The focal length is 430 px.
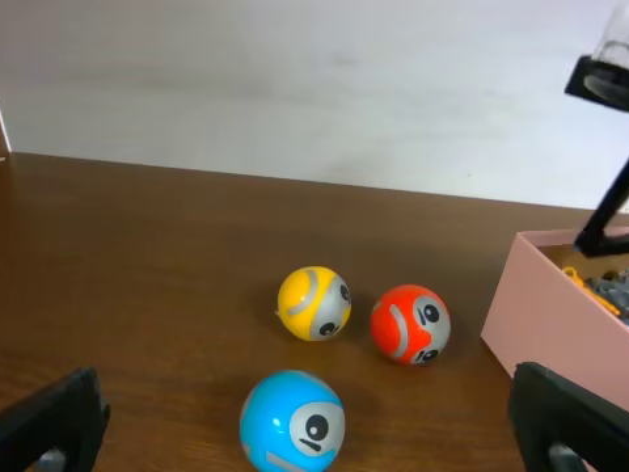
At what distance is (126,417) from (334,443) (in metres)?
0.144

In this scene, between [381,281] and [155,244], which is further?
[155,244]

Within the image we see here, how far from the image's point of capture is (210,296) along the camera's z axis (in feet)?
1.279

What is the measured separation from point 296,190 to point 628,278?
400mm

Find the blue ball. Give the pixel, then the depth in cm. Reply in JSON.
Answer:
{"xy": [292, 418], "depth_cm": 21.8}

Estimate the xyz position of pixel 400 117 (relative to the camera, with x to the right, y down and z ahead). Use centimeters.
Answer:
(11.7, -16.2, 58.2)

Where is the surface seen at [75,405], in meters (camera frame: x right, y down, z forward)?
(-0.047, 0.034, 0.083)

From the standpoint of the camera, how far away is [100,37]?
0.583 meters

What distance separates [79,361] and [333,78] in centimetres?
44.5

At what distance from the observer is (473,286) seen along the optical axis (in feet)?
1.398

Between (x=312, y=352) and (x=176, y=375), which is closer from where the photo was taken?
(x=176, y=375)

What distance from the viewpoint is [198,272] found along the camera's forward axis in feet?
1.392

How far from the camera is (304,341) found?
0.347m

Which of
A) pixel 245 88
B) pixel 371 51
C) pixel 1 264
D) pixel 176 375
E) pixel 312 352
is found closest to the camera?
pixel 176 375

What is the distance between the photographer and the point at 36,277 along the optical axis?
1.319 feet

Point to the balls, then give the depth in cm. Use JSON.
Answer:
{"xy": [309, 451], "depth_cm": 21.6}

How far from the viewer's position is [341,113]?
0.590 metres

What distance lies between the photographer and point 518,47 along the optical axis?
0.524 m

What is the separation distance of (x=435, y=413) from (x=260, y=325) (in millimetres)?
153
